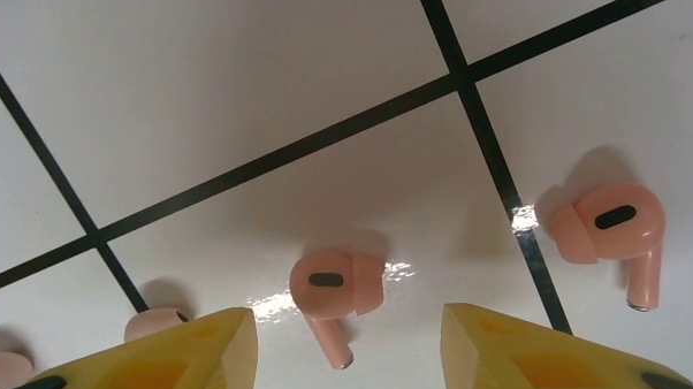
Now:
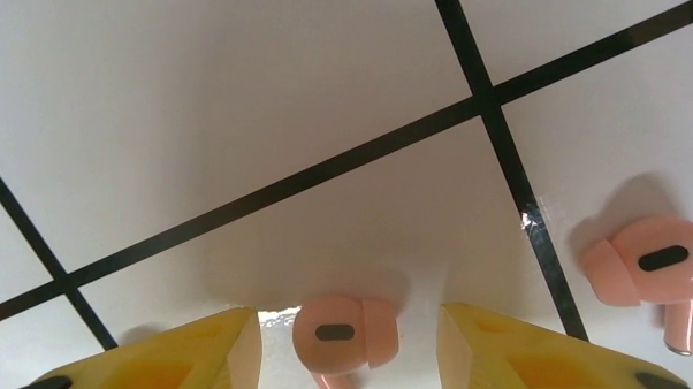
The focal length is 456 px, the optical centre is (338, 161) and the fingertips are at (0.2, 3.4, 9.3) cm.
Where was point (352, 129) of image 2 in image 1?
[345, 103]
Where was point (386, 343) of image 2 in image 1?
[371, 294]
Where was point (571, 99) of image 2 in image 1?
[538, 79]
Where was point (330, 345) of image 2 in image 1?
[322, 291]
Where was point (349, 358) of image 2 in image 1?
[338, 305]
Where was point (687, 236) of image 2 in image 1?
[636, 197]
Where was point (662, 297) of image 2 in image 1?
[616, 253]
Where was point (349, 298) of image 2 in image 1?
[341, 253]
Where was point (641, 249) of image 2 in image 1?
[598, 210]
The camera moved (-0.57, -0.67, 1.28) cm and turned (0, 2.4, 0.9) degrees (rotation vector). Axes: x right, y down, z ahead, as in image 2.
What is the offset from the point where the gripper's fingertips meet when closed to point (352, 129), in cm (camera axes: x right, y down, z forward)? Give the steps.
Same point in image 1: (345, 103)
Lens distortion: small
Without the rotation = (345, 103) rotated by (0, -2.4, -0.9) degrees = (325, 103)
Disparity in x = 325 − 352 = -27 px
Pixels from centre = 325 − 338 = -13 px
Depth = (focal length × move right − pixels from centre × move ahead) ÷ disparity = (456 × (-0.57) − (-13) × 1.28) ÷ (-27) = (-259.92 − (-16.64)) ÷ (-27) = -243.28 ÷ (-27) = 9.0 cm
Right of the camera = (x − centre x) × depth ÷ focal length = (352 − 338) × 9.0 ÷ 456 = 0.3 cm
Down from the camera = (y − centre y) × depth ÷ focal length = (129 − 161) × 9.0 ÷ 456 = -0.6 cm
From the fingertips = (right, down, depth) − fingertips = (0.3, -0.6, 9.0) − (0.2, 3.4, 9.3) = (0.1, -4.0, -0.3) cm
Between the fingers? no
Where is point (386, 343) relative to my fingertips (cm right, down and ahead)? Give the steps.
Same point in image 1: (371, 294)
Lens distortion: small
Without the rotation = (371, 294) rotated by (0, -2.4, -0.9) degrees = (354, 293)
Disparity in y = 293 − 343 = -50 px
Pixels from centre = 293 − 161 = 132 px
Depth = (focal length × move down − pixels from centre × move ahead) ÷ disparity = (456 × (-0.67) − 132 × 1.28) ÷ (-50) = (-305.52 − 168.96) ÷ (-50) = -474.48 ÷ (-50) = 9.5 cm
Right of the camera = (x − centre x) × depth ÷ focal length = (386 − 338) × 9.5 ÷ 456 = 1.0 cm
Down from the camera = (y − centre y) × depth ÷ focal length = (343 − 161) × 9.5 ÷ 456 = 3.8 cm
From the fingertips = (right, down, depth) − fingertips = (1.0, 3.8, 9.5) − (0.2, 3.4, 9.3) = (0.8, 0.4, 0.2) cm
Between the fingers? yes
